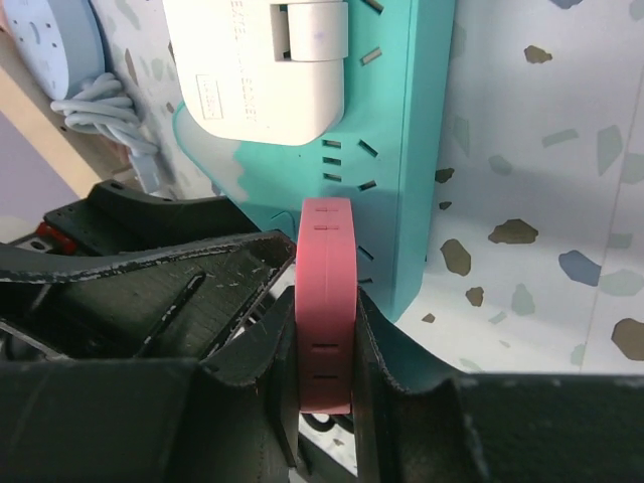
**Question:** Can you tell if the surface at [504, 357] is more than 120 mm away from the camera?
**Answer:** Yes

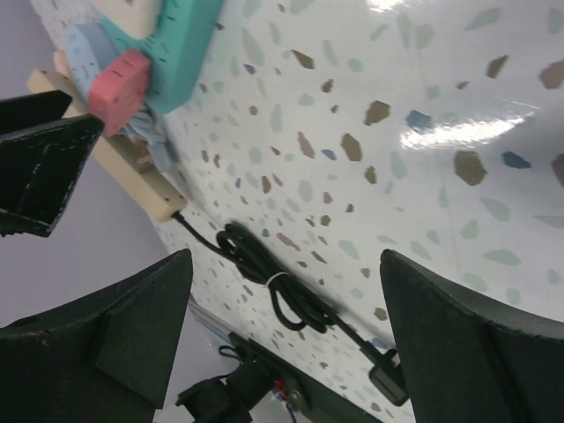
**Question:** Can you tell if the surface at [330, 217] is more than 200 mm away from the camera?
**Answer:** Yes

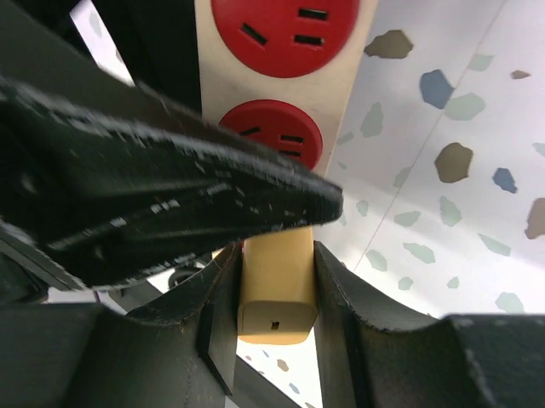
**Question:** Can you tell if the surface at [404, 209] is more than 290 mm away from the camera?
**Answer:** No

